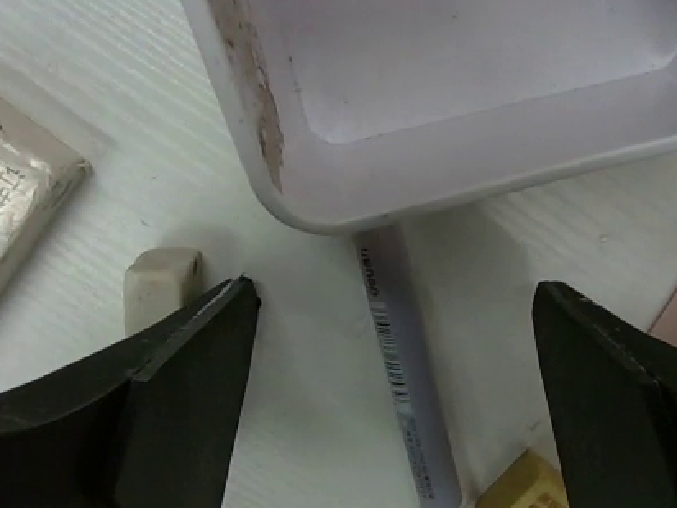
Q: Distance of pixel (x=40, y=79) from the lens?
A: around 14.0 centimetres
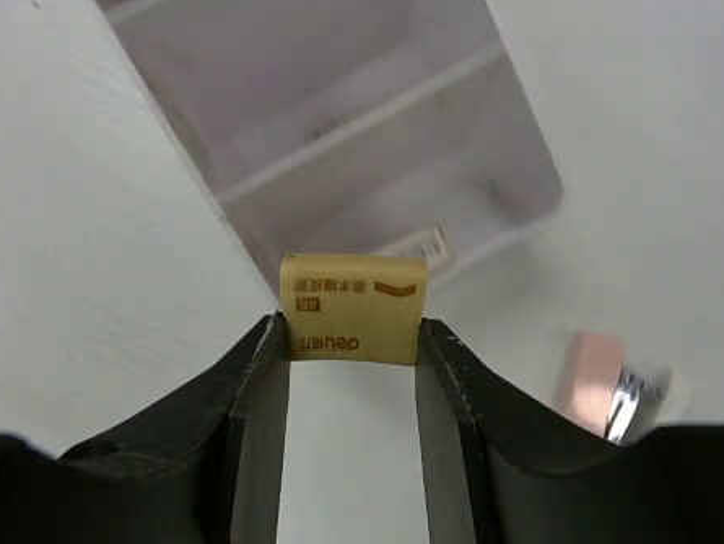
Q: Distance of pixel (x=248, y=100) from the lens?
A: around 23.9 centimetres
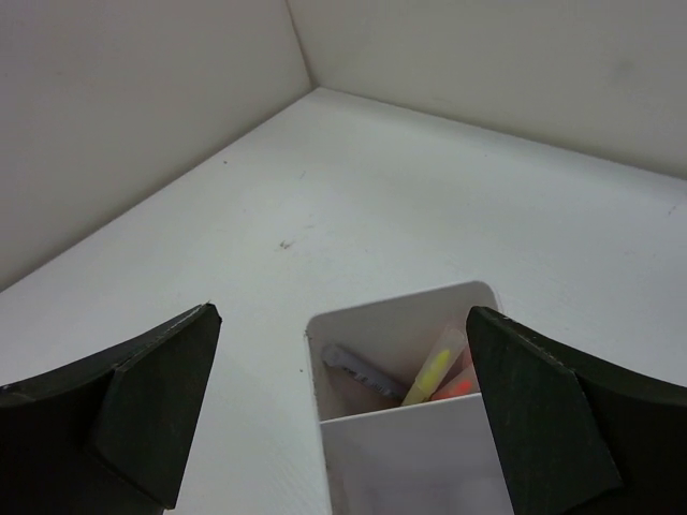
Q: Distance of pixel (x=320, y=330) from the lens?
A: around 21.9 centimetres
